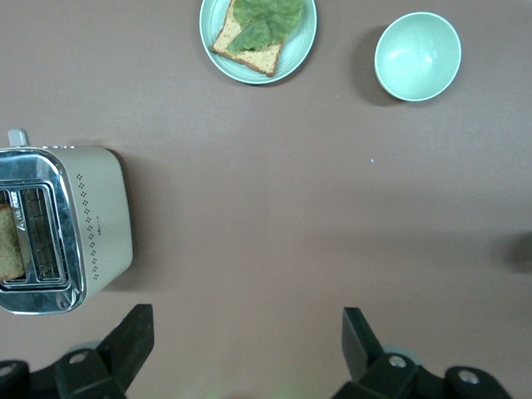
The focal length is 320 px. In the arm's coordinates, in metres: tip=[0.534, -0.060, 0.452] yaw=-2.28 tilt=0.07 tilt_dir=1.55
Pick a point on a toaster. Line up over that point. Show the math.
Toaster: pixel (65, 195)
Going straight down, the gripper lands at: (276, 204)
Gap right in the image: about -0.290 m
Gap up in the image: about 0.040 m
Image right, in the arm's axes = (cos(yaw), sin(yaw)) = (cos(-2.28), sin(-2.28)) = (-0.651, -0.759)
Image up, in the arm's axes = (-sin(yaw), cos(yaw)) = (0.759, -0.651)
Move = gap right * image right + gap up * image up = -0.290 * (-0.651, -0.759) + 0.040 * (0.759, -0.651) = (0.219, 0.194) m
New position = tip + move = (0.534, -0.060) + (0.219, 0.194) = (0.753, 0.134) m
Distance to move = sqrt(0.219^2 + 0.194^2) = 0.293 m
Lined up before the move (within 0.02 m)? 0.293 >= 0.02, so no
